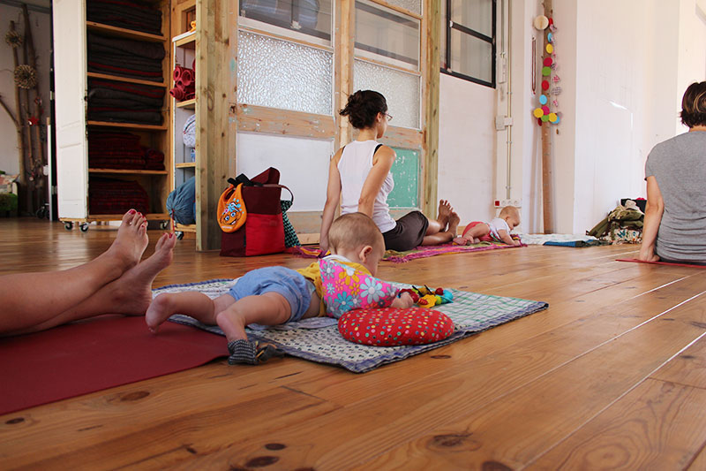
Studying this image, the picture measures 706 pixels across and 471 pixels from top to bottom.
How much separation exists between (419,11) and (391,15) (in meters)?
0.36

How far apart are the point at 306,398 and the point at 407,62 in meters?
4.31

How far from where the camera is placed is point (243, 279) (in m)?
1.36

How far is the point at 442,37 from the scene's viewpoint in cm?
526

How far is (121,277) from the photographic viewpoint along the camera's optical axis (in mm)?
1345

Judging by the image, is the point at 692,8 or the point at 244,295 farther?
the point at 692,8

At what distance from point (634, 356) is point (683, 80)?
7933 millimetres

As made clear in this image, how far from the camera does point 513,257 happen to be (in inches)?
128

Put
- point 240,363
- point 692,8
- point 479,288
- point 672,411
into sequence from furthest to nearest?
1. point 692,8
2. point 479,288
3. point 240,363
4. point 672,411

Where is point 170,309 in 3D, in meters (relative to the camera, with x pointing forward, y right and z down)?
(1.16, -0.40, 0.16)

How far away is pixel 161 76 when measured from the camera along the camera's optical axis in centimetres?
526

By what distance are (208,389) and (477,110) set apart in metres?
5.24

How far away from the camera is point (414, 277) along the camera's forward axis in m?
2.29

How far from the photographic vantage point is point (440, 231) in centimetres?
404

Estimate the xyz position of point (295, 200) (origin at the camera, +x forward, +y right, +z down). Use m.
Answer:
(3.90, -0.43, -0.26)

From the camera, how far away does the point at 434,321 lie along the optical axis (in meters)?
1.18

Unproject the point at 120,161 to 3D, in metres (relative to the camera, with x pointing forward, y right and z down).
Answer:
(5.05, -2.22, -0.71)

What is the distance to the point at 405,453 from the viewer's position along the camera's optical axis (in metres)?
0.64

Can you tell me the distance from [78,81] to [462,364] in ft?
16.0

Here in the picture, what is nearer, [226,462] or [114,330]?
[226,462]

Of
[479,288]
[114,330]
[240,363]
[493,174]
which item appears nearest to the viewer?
[240,363]

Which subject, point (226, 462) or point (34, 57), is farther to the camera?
point (34, 57)

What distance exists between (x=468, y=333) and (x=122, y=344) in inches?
30.7
